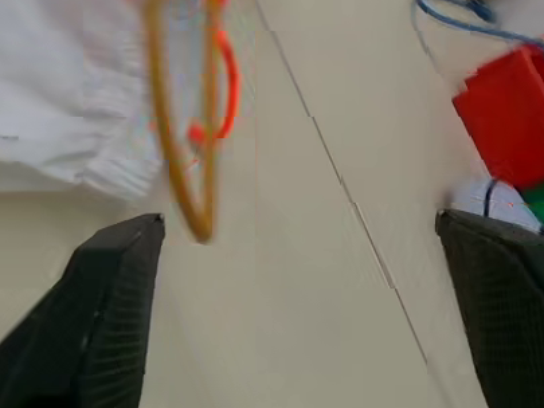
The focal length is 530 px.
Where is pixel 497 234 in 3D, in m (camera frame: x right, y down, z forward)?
(0.035, 0.005, 0.084)

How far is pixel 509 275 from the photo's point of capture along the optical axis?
3.01 inches

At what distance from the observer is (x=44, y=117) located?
213 mm

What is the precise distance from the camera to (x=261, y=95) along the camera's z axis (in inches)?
11.99

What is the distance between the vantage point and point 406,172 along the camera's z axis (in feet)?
1.29

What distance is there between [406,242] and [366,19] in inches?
7.30

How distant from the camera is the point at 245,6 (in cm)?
31.7

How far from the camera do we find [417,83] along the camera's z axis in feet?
1.47

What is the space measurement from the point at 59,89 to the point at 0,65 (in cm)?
2.5

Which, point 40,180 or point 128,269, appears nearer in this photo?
point 128,269

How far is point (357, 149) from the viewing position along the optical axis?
0.36 m

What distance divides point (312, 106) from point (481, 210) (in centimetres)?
14.3

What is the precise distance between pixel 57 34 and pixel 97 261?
19.1cm

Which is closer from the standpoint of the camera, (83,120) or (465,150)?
(83,120)

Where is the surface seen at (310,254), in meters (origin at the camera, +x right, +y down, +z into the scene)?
(0.022, 0.028, 0.301)

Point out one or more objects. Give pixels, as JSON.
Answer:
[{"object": "orange cord", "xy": [231, 77]}]

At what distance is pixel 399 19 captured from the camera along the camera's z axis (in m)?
0.46

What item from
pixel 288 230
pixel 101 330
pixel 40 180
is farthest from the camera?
pixel 288 230
